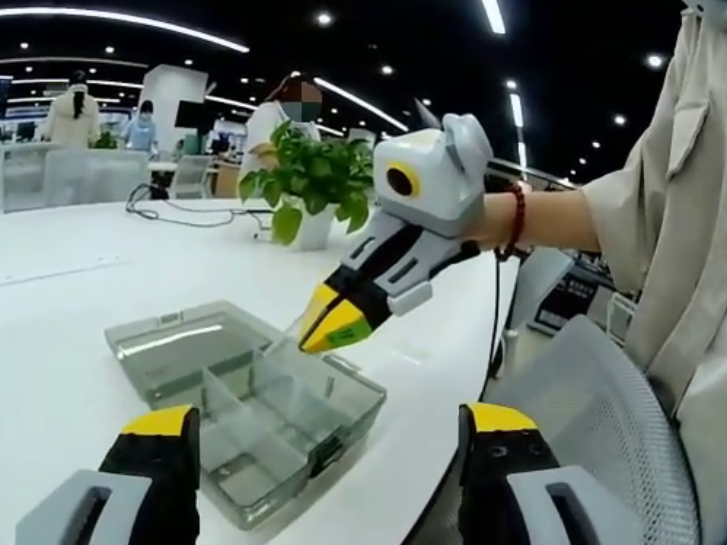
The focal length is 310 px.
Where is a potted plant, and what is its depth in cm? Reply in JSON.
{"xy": [312, 182], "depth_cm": 69.0}
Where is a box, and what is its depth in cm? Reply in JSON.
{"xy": [357, 394], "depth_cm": 25.7}
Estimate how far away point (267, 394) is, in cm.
27.5
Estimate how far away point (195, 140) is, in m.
3.437
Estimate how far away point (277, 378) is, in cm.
25.7
